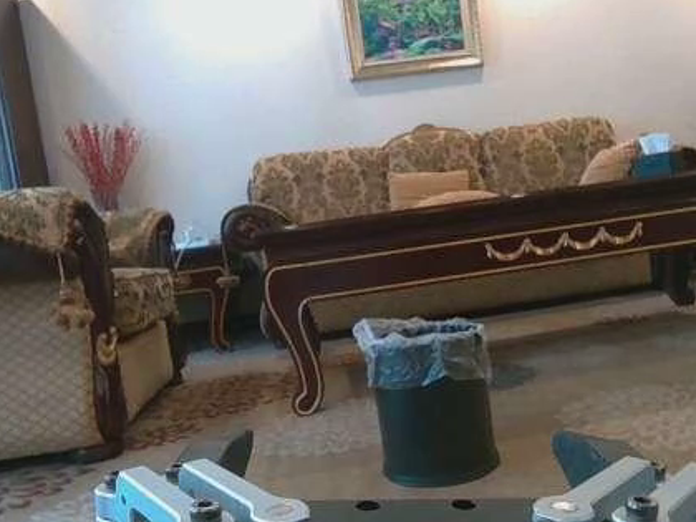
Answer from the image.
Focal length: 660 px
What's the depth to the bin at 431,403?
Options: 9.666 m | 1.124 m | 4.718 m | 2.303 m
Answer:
1.124 m
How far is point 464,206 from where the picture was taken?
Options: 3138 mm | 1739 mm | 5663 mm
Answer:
1739 mm
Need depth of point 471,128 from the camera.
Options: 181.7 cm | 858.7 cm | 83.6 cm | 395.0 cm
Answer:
395.0 cm
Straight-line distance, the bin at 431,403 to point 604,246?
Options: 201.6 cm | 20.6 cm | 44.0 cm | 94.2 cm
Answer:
94.2 cm
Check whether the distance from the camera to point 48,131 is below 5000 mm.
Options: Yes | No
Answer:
Yes
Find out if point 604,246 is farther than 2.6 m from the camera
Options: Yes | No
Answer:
No
